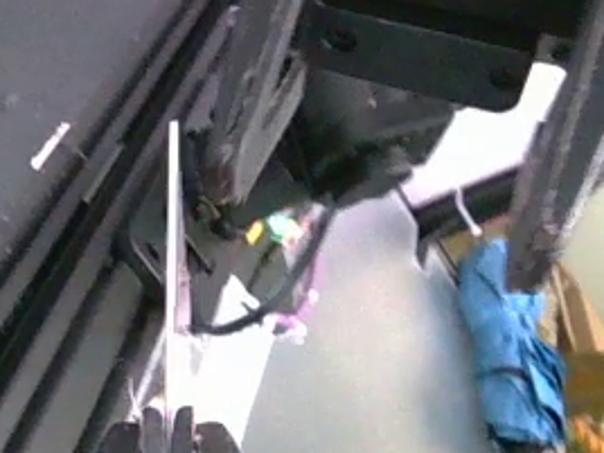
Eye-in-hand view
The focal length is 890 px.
If I'm looking through this camera, how far away is pixel (x=598, y=294)?
3.672 m
Verify: pixel (x=596, y=235) has smaller depth from the camera than pixel (x=145, y=372). Write 1 for yes and 0 for no.
0
Pixel (x=269, y=438) is less than 1 m from camera, true? Write 1 for yes and 0 for no.
1
Looking at this photo, what's the depth of pixel (x=366, y=185)?
0.449 m
